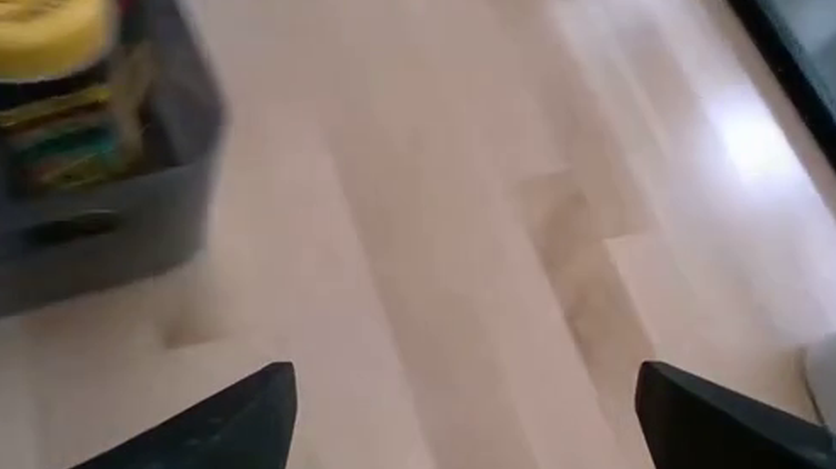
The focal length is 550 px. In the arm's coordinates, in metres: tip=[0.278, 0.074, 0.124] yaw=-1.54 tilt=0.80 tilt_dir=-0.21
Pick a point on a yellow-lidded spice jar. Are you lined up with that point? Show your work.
Yellow-lidded spice jar: at (22, 41)
Going straight down, the gripper lands at: (368, 463)
Offset right in the picture ≈ -0.109 m
Offset up in the picture ≈ 0.082 m
Picture right, in the arm's axes = (cos(yaw), sin(yaw)) = (cos(-1.54), sin(-1.54)) = (0.031, -1.000)
Picture up, in the arm's axes = (-sin(yaw), cos(yaw)) = (1.000, 0.031)
Move = offset right · picture right + offset up · picture up = -0.109 · (0.031, -1.000) + 0.082 · (1.000, 0.031) = (0.079, 0.112) m
New position = tip + move = (0.278, 0.074) + (0.079, 0.112) = (0.357, 0.186) m
Length of the move = √(0.079² + 0.112²) = 0.137 m
Lined up (within 0.02 m)? 0.137 ≥ 0.02, so no
